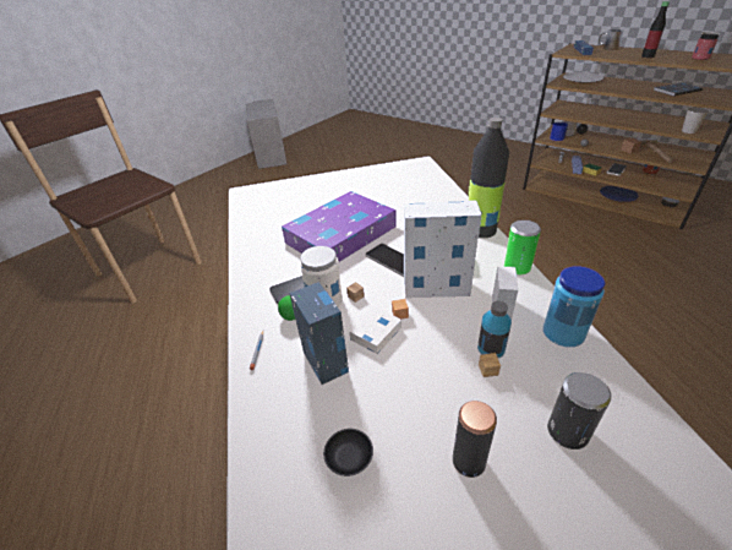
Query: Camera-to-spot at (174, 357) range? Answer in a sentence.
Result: Measured from the camera, the spot at (174, 357) is 176.3 centimetres away.
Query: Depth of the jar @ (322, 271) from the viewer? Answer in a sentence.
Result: The scene depth at the jar @ (322, 271) is 88.1 centimetres.
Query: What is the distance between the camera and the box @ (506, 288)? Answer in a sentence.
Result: Looking through the camera, the box @ (506, 288) is about 85.1 centimetres away.
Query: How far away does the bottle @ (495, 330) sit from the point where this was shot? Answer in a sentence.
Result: The range from the camera to the bottle @ (495, 330) is 77.2 centimetres.
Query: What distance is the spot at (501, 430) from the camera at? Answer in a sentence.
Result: The spot at (501, 430) has a depth from the camera of 70.2 centimetres.
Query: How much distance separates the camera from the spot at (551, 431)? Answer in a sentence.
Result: The depth of the spot at (551, 431) is 67.9 centimetres.
